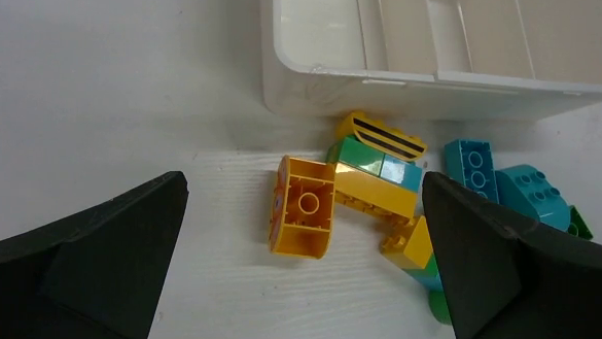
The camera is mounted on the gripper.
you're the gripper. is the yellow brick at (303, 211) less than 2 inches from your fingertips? No
